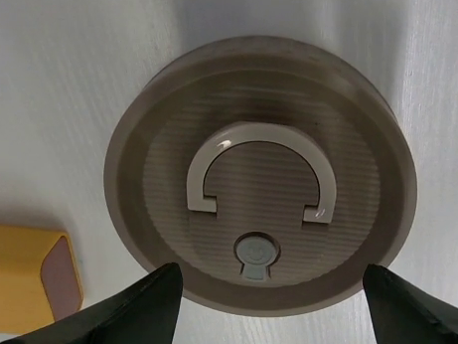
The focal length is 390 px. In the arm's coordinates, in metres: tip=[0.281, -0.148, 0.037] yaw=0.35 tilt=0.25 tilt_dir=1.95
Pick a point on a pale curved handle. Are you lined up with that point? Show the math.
Pale curved handle: pixel (244, 132)
Spot straight below the gripper: (276, 257)
Error right in the picture ≈ -0.011 m
Error up in the picture ≈ 0.053 m
Picture right, in the arm's axes = (cos(yaw), sin(yaw)) = (cos(0.35), sin(0.35)) = (0.939, 0.343)
Picture up, in the arm's axes = (-sin(yaw), cos(yaw)) = (-0.343, 0.939)
Move = error right * picture right + error up * picture up = -0.011 * (0.939, 0.343) + 0.053 * (-0.343, 0.939) = (-0.029, 0.046) m
Target = tip + move = (0.281, -0.148) + (-0.029, 0.046) = (0.252, -0.102) m
Distance to move = sqrt((-0.029)^2 + 0.046^2) = 0.054 m
Lined up (within 0.02 m)? 0.054 >= 0.02, so no
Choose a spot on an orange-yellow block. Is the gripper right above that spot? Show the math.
Orange-yellow block: pixel (19, 271)
Spot straight below the gripper: (276, 257)
Error right in the picture ≈ -0.104 m
Error up in the picture ≈ -0.006 m
Picture right, in the arm's axes = (cos(yaw), sin(yaw)) = (cos(0.35), sin(0.35)) = (0.939, 0.343)
Picture up, in the arm's axes = (-sin(yaw), cos(yaw)) = (-0.343, 0.939)
Move = error right * picture right + error up * picture up = -0.104 * (0.939, 0.343) + (-0.006) * (-0.343, 0.939) = (-0.096, -0.041) m
Target = tip + move = (0.281, -0.148) + (-0.096, -0.041) = (0.185, -0.189) m
Distance to move = sqrt((-0.096)^2 + (-0.041)^2) = 0.104 m
Lined up (within 0.02 m)? 0.104 >= 0.02, so no
